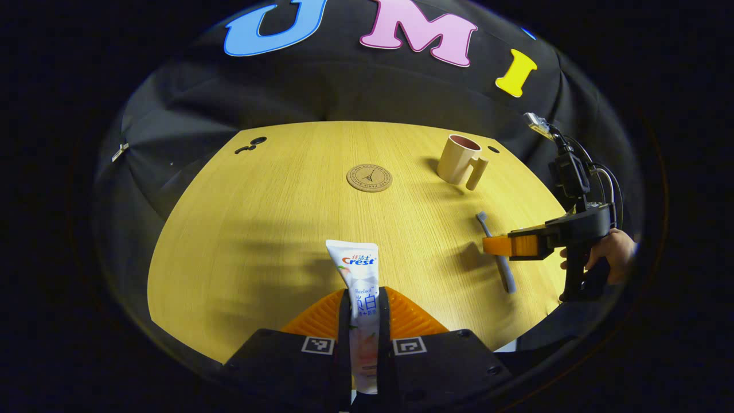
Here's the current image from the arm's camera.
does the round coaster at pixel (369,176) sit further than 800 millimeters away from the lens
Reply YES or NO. NO.
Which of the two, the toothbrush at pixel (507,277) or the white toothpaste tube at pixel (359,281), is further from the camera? The toothbrush is further.
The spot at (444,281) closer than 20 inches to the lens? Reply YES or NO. YES.
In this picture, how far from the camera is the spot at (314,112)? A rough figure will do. Estimated at 50 centimeters.
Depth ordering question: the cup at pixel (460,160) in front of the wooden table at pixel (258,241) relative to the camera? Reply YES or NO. NO.
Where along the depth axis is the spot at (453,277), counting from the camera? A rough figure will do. Close to 23 centimeters.
